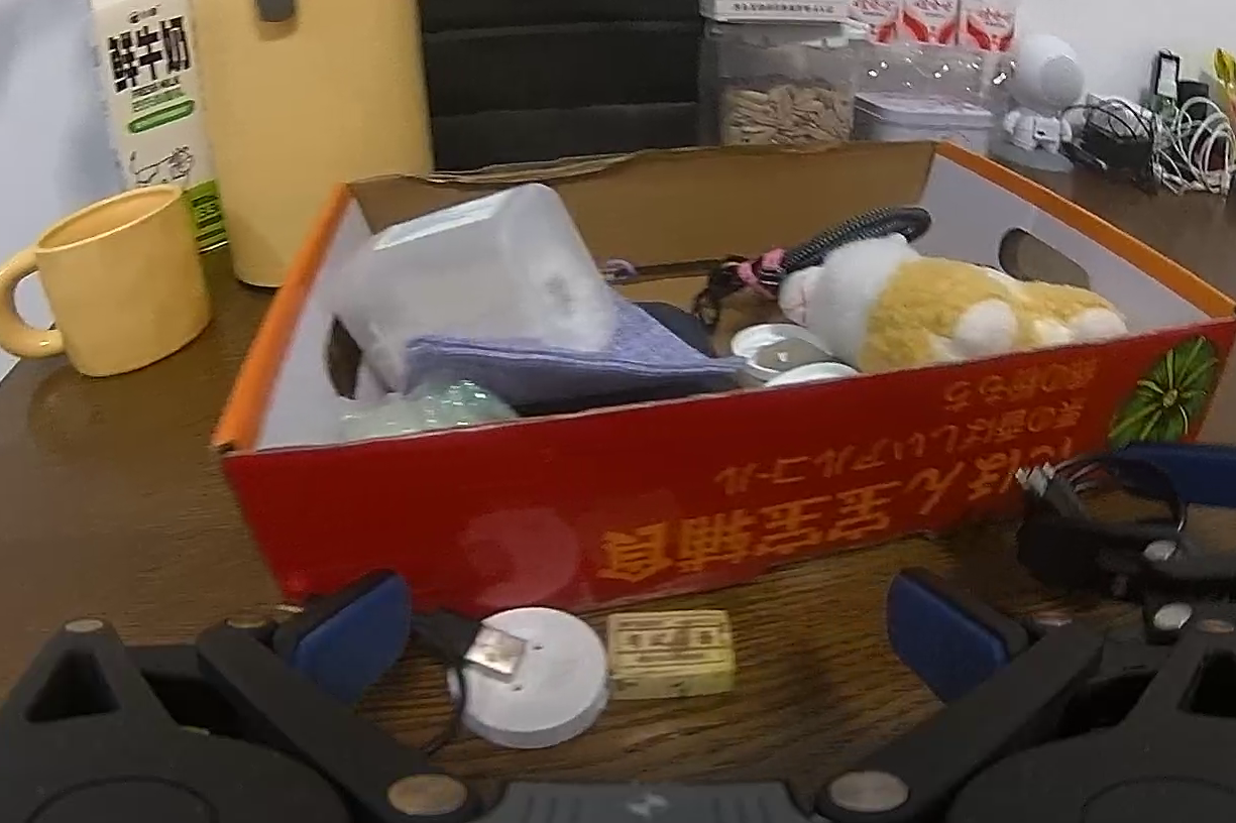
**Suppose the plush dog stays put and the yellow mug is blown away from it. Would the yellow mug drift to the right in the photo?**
no

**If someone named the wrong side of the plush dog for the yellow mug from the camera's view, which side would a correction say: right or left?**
left

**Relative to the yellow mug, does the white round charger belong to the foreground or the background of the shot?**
the foreground

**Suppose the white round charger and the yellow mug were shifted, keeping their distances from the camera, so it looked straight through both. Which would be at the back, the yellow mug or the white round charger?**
the yellow mug

